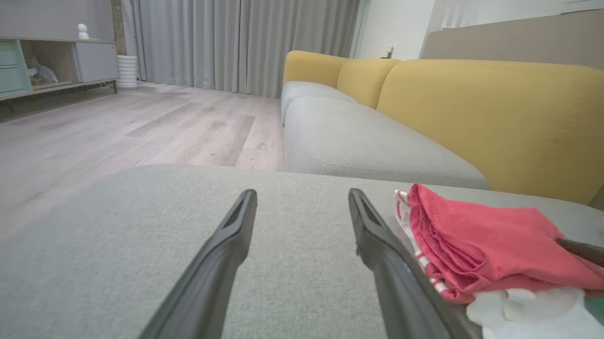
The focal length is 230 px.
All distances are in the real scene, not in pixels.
Input: Next, the distance between pixel <513, 149> and pixel <98, 127>. Reply in plain English.
Output: roughly 2098 millimetres
Input: is the camera less than 3300 millimetres away from the low cabinet
True or false?
Output: true
Input: Depth reading at pixel <405, 98>? Reply in plain English.
Output: Around 1244 millimetres.
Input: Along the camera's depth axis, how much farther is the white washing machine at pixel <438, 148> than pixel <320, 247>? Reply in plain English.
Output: The camera can't see the white washing machine from here.
